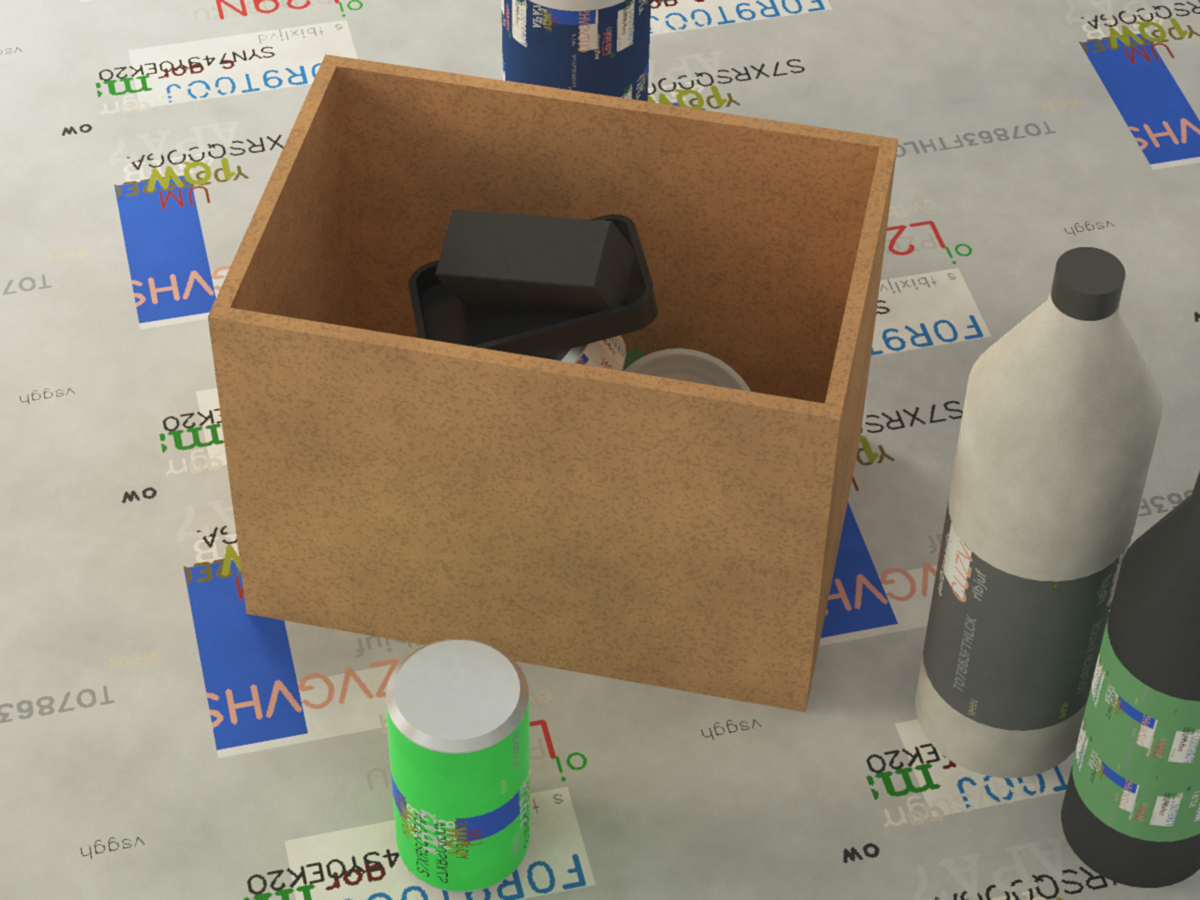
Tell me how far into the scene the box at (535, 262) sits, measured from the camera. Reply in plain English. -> It's about 1.32 metres away.
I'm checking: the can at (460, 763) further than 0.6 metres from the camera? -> yes
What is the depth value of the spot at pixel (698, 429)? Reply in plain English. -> Looks like 1.23 metres.
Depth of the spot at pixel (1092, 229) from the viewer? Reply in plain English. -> Depth: 1.62 metres.
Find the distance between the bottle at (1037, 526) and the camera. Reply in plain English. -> Approximately 1.20 metres.
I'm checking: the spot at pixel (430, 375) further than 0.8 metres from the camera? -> yes
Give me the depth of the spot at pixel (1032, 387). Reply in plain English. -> Roughly 1.17 metres.
